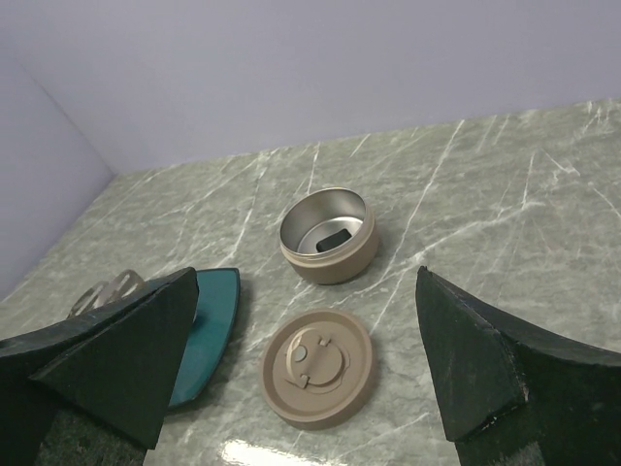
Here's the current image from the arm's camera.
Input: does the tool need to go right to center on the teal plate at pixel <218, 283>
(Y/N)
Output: N
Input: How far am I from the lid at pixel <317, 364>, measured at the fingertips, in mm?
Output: 238
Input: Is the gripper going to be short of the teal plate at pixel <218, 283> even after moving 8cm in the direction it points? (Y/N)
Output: Y
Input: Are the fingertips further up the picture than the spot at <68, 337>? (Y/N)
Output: Y
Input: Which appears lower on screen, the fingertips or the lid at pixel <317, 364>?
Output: the lid at pixel <317, 364>
